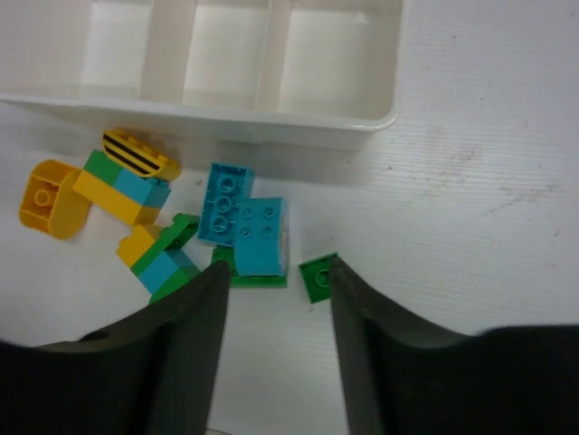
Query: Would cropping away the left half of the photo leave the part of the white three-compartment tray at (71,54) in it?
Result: no
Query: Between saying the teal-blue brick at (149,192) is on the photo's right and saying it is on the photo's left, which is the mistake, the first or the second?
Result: the first
